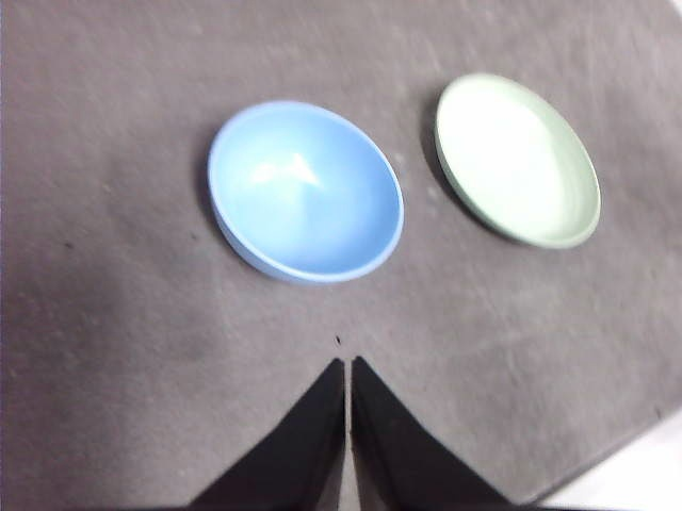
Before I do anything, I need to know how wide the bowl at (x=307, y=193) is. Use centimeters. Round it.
14cm
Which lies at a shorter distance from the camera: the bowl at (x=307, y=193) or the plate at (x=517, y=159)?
the bowl
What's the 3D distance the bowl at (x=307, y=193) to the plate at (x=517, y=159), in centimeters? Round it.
26cm
